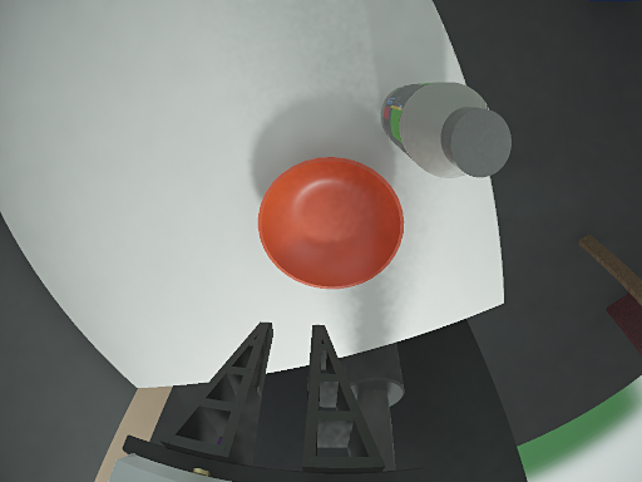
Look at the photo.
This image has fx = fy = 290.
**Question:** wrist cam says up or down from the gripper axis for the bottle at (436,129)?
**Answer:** up

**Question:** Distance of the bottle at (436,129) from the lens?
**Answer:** 12cm

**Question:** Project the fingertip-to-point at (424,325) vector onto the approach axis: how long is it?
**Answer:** 14cm

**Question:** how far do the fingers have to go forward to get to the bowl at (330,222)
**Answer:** 14cm

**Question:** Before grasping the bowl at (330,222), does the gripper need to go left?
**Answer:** no

